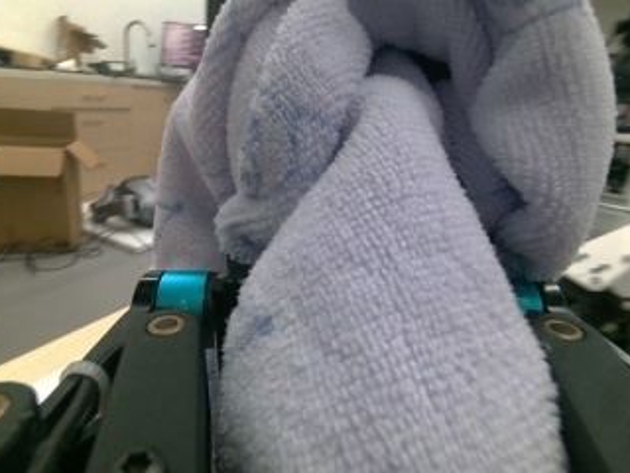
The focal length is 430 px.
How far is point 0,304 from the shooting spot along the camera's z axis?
159.1 centimetres

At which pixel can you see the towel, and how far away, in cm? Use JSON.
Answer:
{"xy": [390, 247], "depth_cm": 6.3}

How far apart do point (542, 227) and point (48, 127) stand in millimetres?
2517

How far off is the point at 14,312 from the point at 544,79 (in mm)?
1921

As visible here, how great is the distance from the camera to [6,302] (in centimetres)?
160.6

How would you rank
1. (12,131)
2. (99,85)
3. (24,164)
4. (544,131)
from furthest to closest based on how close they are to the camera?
(99,85)
(12,131)
(24,164)
(544,131)

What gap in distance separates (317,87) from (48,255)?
92.84 inches

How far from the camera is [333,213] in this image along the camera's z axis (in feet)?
0.22

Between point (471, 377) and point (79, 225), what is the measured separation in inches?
97.97

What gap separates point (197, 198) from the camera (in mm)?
103

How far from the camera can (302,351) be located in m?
0.06

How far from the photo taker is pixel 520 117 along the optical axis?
0.08 meters

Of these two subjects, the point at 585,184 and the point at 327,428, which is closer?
the point at 327,428

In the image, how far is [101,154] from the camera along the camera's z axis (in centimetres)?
269.3

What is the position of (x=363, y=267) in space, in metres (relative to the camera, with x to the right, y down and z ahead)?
(0.007, 0.004, 0.063)

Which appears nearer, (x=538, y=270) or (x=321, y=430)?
(x=321, y=430)

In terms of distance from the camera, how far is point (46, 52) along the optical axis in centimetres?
264.4

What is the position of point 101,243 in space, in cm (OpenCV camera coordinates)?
(-114.9, 3.7, 223.7)
